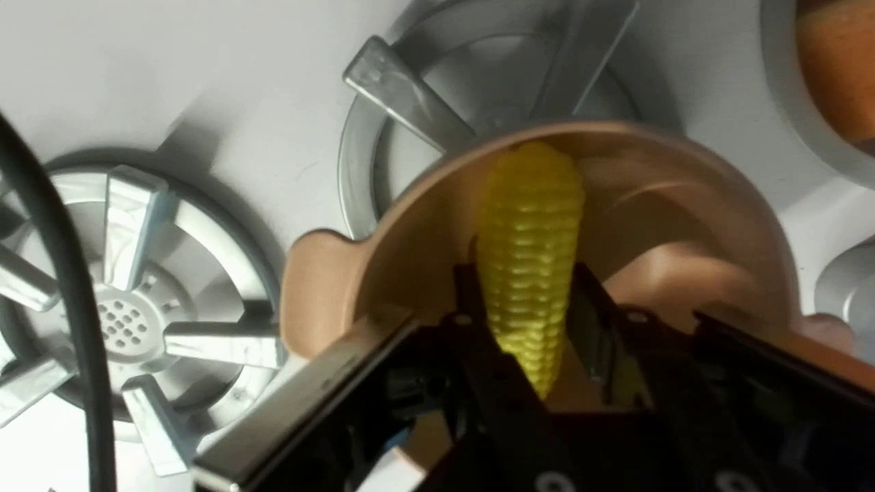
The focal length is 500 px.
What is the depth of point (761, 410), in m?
0.114
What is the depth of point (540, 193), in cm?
13.5
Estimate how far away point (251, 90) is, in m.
0.185
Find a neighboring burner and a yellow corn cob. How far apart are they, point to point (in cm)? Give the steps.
Neighboring burner: at (183, 281), depth ≈ 20.8 cm
Yellow corn cob: at (533, 197), depth ≈ 13.6 cm
Gap in the image plane ≈ 13.4 cm
Depth gap = 20.8 - 13.6 = 7.2 cm
Total distance = √(gap in the image plane² + depth gap²) = √(13.4² + 7.2²) = 15.2 cm
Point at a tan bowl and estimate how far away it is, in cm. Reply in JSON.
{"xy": [685, 248], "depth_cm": 15.6}
